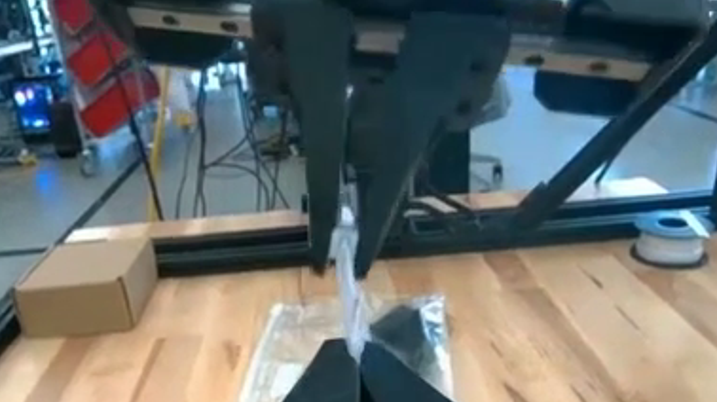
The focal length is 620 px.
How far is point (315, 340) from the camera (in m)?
0.511
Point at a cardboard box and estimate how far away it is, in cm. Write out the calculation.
Position in the image: (80, 292)
Endpoints: (13, 295), (155, 282)
Apparent size = √((155 - 13)² + (295 - 282)²) = 143 px
Real size ≈ 13.1 cm
Depth = focal length · real size / apparent size = 620 · 13.1 / 143 = 56.8 cm
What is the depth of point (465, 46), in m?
0.176
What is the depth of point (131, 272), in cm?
57.7
